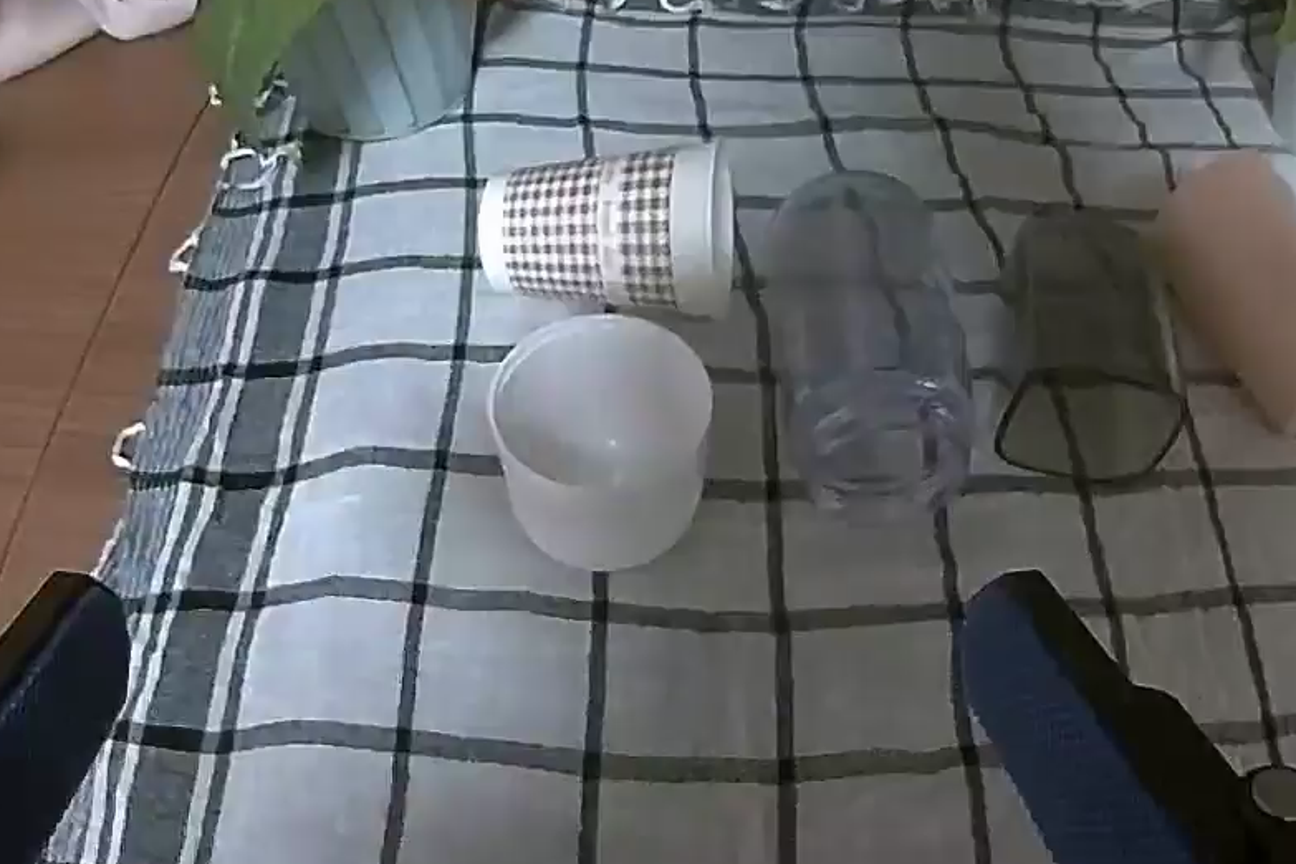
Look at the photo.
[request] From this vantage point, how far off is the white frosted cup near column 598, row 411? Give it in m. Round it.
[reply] 0.32
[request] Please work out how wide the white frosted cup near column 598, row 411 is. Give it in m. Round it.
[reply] 0.06
